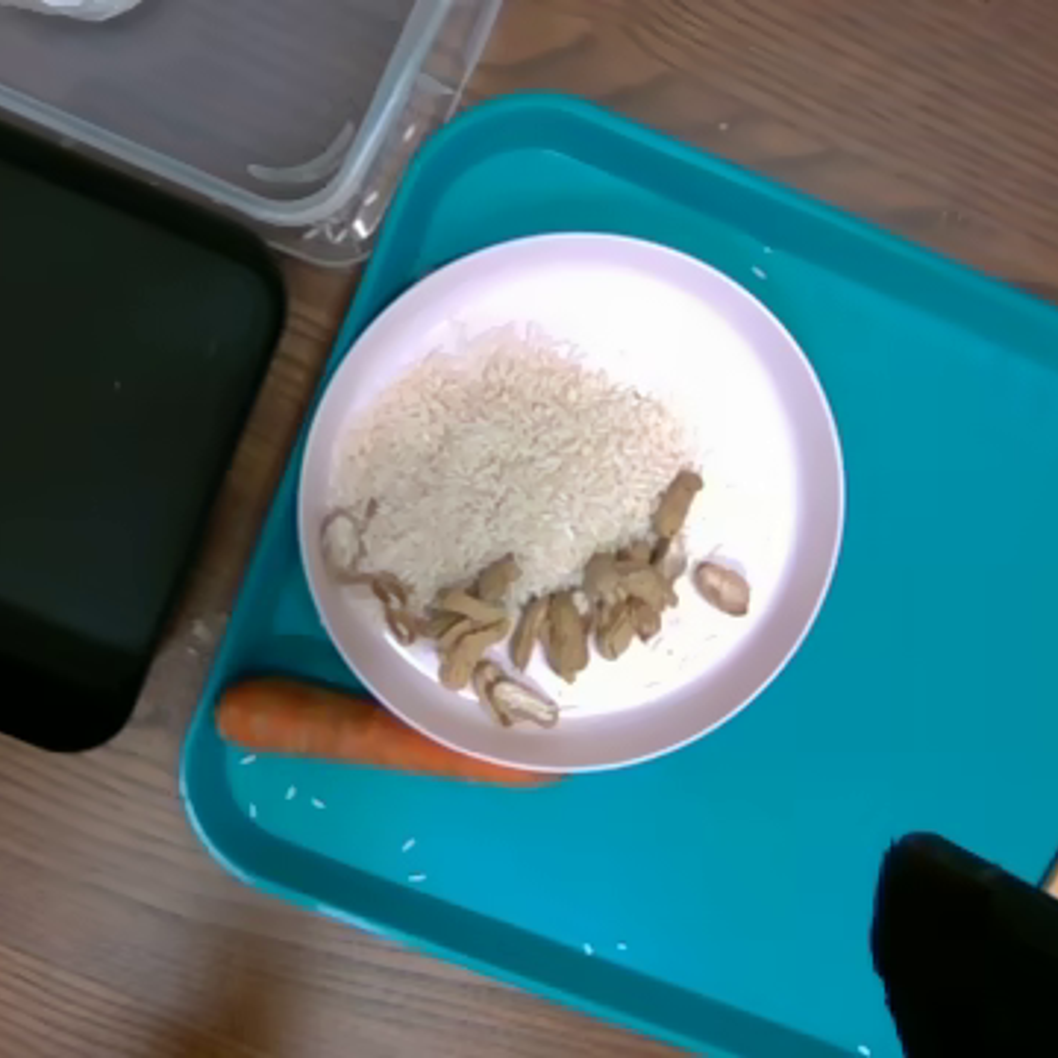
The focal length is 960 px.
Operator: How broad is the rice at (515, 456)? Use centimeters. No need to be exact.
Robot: 10
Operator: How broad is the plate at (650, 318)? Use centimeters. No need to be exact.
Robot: 19
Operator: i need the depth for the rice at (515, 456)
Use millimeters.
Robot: 334
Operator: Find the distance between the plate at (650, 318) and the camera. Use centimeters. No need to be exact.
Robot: 33
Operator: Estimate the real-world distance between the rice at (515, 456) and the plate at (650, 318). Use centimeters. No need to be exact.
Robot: 7
